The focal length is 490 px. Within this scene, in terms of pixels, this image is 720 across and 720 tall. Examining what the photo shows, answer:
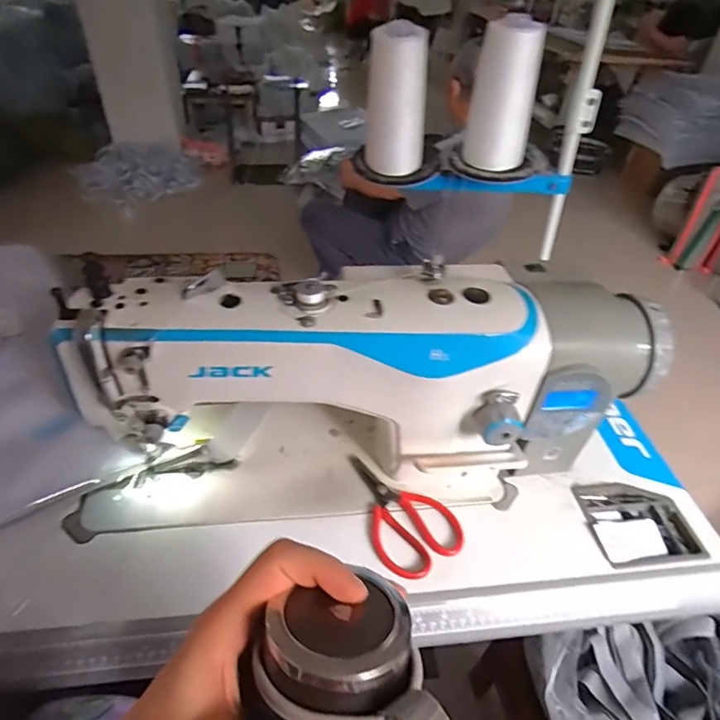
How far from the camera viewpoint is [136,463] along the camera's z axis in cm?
56.3

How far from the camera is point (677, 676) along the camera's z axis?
61.3 cm

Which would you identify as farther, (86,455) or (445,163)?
(445,163)

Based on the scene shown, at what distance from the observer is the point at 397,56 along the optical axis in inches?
22.26

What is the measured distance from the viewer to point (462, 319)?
1.486 ft

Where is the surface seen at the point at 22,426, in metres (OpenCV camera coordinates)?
(-0.402, 0.079, 0.581)

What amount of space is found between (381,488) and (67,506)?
336 millimetres

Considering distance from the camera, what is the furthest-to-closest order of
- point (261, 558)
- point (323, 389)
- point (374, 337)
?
point (323, 389) → point (374, 337) → point (261, 558)

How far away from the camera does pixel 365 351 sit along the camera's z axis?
0.429 m

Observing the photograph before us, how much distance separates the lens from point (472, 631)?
47.6 centimetres

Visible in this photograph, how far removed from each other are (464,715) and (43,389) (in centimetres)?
103.2

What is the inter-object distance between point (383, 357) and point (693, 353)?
211.2cm

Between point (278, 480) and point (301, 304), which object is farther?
point (278, 480)

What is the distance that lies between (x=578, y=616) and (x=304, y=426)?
0.362 metres

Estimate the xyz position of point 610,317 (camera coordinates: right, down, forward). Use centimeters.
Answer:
(25.8, -4.4, 50.3)

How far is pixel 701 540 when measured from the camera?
21.03 inches

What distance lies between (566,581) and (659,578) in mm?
100

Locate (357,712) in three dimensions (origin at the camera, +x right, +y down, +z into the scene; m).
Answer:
(-0.001, 0.138, 0.191)

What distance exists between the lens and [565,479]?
591mm

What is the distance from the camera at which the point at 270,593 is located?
0.724ft

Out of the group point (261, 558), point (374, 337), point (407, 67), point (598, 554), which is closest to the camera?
point (261, 558)

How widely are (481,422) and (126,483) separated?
39.5cm

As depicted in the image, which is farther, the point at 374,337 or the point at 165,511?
the point at 165,511
